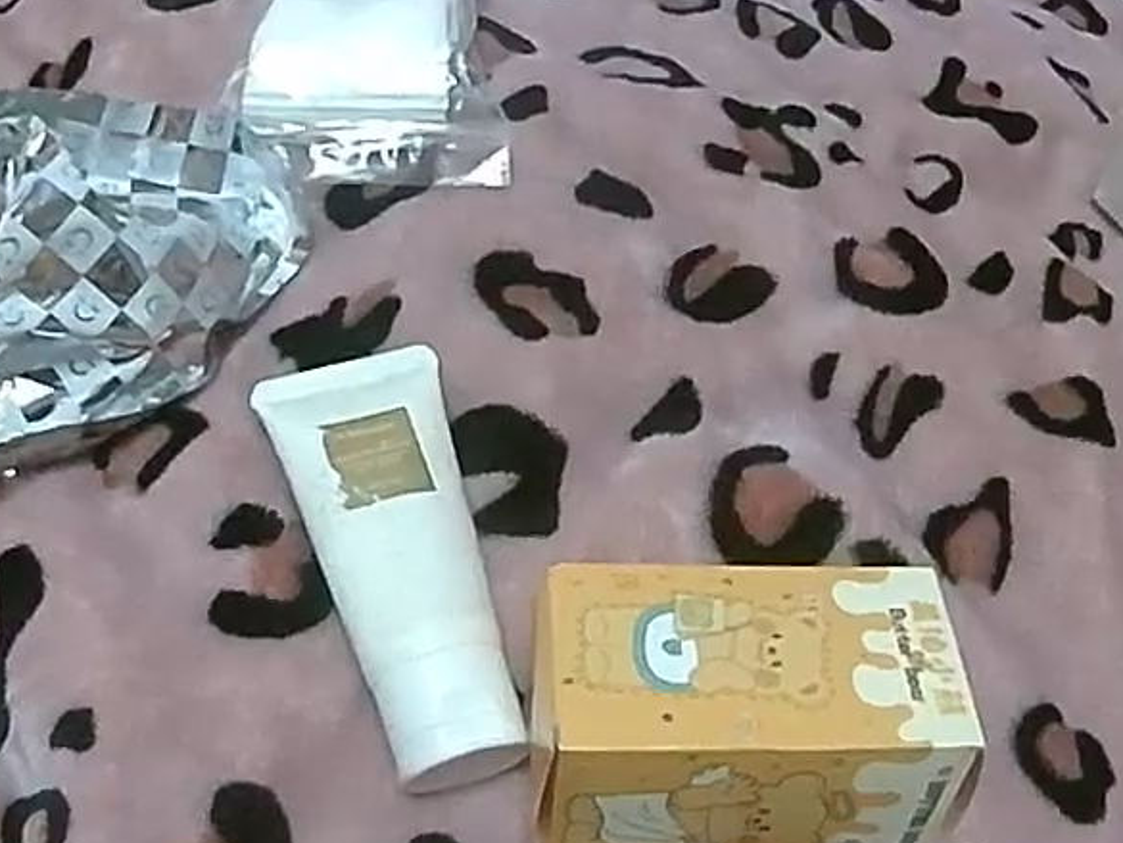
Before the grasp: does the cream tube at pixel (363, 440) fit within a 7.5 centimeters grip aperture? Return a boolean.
True
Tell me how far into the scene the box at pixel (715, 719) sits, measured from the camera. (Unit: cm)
19.8
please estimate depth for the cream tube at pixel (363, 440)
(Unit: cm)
26.9
